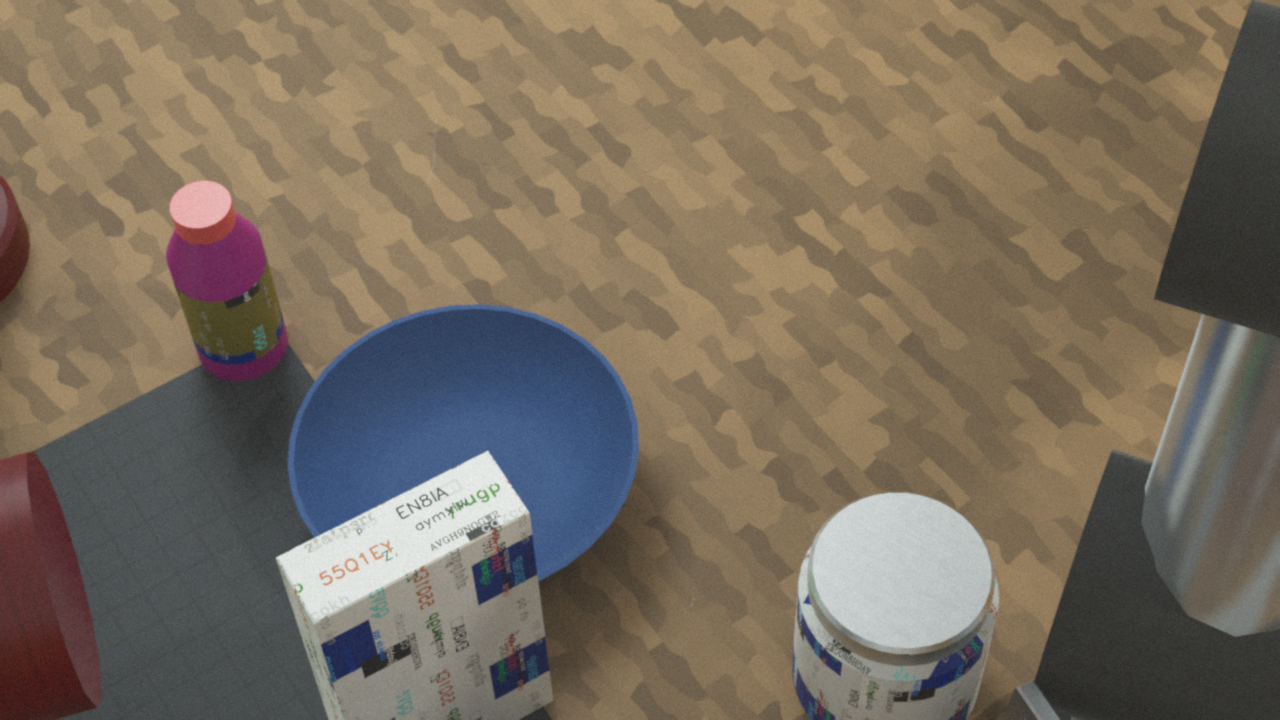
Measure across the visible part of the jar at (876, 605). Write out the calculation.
True span ≈ 8.8 cm
Edges: (797, 605), (997, 605)
Span in the image = 997 - 797 = 200 px
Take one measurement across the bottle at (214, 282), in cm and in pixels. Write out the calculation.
True span ≈ 4.8 cm
Edges: (177, 294), (268, 266)
Span in the image = √((268 - 177)² + (294 - 266)²) = 95 px
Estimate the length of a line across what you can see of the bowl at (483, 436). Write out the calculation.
True span ≈ 17.1 cm
Edges: (303, 401), (635, 466)
Span in the image = √((635 - 303)² + (466 - 401)²) = 338 px
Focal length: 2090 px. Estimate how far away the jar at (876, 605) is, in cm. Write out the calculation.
Depth = focal length · true span / span in the image = 2090 · 8.8 / 200 = 92.0 cm
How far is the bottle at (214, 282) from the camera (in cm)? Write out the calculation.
Depth = focal length · true span / span in the image = 2090 · 4.8 / 95 = 105.6 cm
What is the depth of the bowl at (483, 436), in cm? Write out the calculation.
Depth = focal length · true span / span in the image = 2090 · 17.1 / 338 = 105.7 cm
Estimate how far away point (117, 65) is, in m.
1.244
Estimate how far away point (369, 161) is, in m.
1.196
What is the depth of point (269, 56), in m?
1.246
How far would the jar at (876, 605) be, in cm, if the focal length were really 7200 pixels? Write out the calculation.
Depth = focal length · true span / span in the image = 7200 · 8.8 / 200 = 316.8 cm
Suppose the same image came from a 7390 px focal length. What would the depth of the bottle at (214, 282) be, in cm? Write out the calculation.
Depth = focal length · true span / span in the image = 7390 · 4.8 / 95 = 373.4 cm
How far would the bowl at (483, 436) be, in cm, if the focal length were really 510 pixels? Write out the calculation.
Depth = focal length · true span / span in the image = 510 · 17.1 / 338 = 25.8 cm
